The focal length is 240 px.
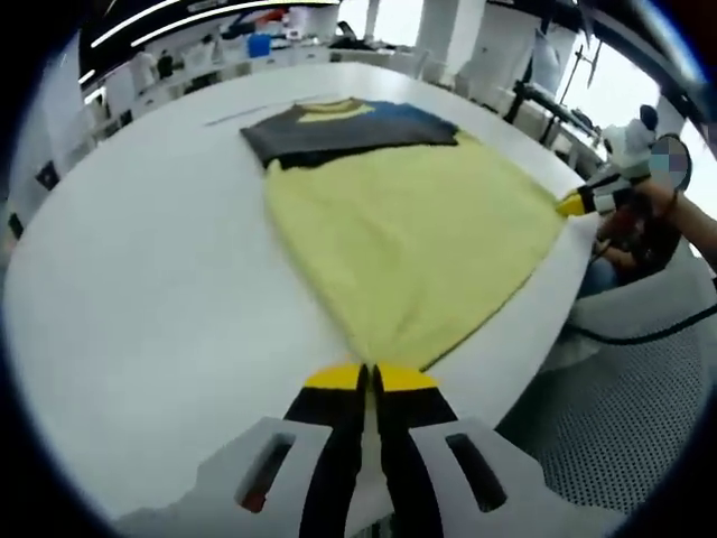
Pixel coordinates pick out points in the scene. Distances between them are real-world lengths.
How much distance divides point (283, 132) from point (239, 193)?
0.434ft

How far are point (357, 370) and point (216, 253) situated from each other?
140mm

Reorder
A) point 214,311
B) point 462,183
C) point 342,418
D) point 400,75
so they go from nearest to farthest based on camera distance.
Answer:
point 342,418 → point 214,311 → point 462,183 → point 400,75

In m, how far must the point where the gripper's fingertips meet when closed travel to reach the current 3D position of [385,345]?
0.02

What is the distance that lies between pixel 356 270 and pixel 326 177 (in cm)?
11.2

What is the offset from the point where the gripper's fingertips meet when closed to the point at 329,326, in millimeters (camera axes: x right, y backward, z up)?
(-20, -18, 17)

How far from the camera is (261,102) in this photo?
1.251 ft

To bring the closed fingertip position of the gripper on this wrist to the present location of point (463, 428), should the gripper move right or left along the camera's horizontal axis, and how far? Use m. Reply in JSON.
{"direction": "right", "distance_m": 0.032}

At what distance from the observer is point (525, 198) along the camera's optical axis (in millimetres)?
262

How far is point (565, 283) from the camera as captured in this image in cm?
18.8

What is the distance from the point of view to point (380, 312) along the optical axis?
15.2cm

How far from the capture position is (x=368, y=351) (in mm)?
137

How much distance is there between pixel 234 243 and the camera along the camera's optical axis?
0.17 metres

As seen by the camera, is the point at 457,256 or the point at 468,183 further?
the point at 468,183

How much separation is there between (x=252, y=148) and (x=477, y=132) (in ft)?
1.33

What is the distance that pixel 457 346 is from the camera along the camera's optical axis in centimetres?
14.3

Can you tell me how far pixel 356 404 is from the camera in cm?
8.0

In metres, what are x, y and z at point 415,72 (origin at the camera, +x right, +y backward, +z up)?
(0.490, -1.839, 2.055)

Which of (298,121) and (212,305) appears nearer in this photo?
(212,305)

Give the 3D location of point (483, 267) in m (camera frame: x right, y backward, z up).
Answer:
(0.095, -0.183, 0.003)

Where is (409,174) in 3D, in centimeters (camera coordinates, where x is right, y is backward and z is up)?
(4.5, -24.4, 10.4)

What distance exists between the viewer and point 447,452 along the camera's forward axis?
50 millimetres

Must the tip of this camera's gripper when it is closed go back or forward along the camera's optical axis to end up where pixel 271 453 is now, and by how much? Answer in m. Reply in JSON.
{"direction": "back", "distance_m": 0.074}

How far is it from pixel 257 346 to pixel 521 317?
7.48 inches

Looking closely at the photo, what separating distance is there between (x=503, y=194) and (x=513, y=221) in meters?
0.05

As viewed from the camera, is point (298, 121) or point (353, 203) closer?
point (353, 203)

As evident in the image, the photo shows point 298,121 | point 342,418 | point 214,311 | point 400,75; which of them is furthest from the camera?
point 400,75
